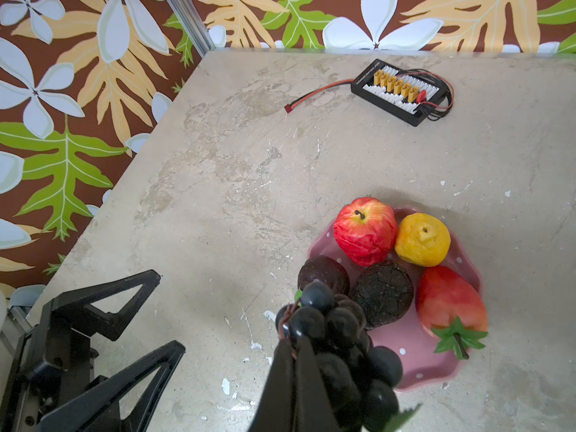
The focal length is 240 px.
> Which is farther out, point x=486, y=394 or point x=79, y=100?
point x=79, y=100
> At what distance from the camera does point x=543, y=287 appear, in inches?
10.1 inches
> Given 30 inches, is point x=169, y=231 nearer the camera than that?
yes
> Say which is more distant from the camera: point x=535, y=283 or point x=324, y=152.
point x=324, y=152
> From the camera, how far is point x=541, y=283, in inches?
10.1 inches
> What is the Euclidean distance between point x=324, y=152 and point x=486, y=394, in inches?
13.6 inches
> Point x=543, y=287 and point x=169, y=231: distance, in inches?
20.9 inches
